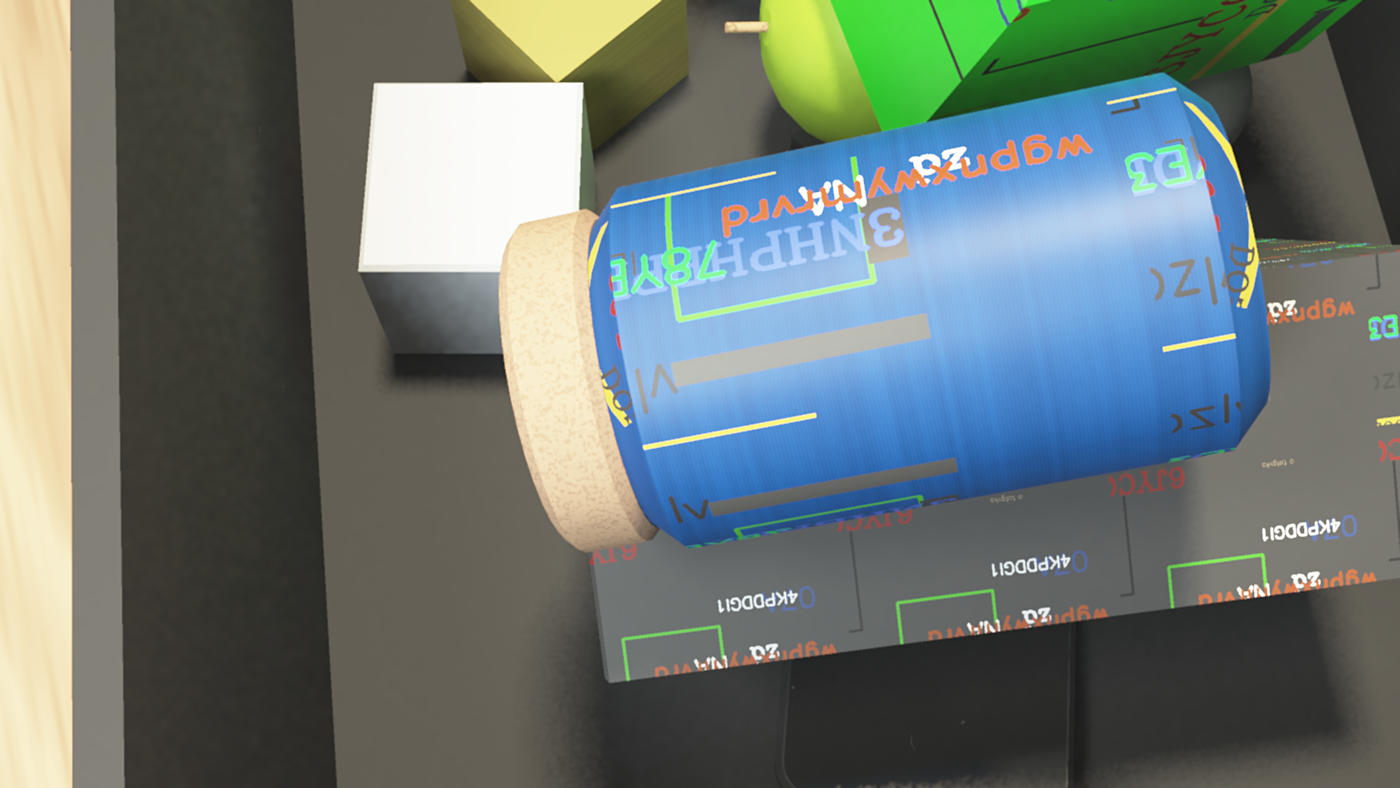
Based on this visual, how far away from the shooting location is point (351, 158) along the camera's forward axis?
497 millimetres

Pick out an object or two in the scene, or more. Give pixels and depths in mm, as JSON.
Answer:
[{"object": "cube", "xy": [462, 200], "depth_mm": 434}]

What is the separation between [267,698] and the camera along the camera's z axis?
14.58 inches

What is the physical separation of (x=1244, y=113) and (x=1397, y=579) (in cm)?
12.0

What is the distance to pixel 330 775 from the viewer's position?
427mm

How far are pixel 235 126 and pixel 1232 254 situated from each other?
0.23m

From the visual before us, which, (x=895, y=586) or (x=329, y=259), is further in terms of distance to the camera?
(x=329, y=259)

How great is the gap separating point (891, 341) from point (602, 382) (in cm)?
4.7

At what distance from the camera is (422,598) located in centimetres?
45.0

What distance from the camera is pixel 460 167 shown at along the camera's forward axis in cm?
43.8

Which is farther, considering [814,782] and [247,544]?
[814,782]

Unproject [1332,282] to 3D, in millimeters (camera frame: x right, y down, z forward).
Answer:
(122, -22, 354)

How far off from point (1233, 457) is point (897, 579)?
2.74 inches

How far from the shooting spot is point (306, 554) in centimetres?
43.2

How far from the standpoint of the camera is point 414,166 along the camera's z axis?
1.437 feet

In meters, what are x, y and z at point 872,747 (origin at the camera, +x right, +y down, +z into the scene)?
(0.040, 0.082, 0.424)

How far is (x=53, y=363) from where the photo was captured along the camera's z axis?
0.48 m

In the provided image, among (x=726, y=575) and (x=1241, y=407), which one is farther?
(x=726, y=575)
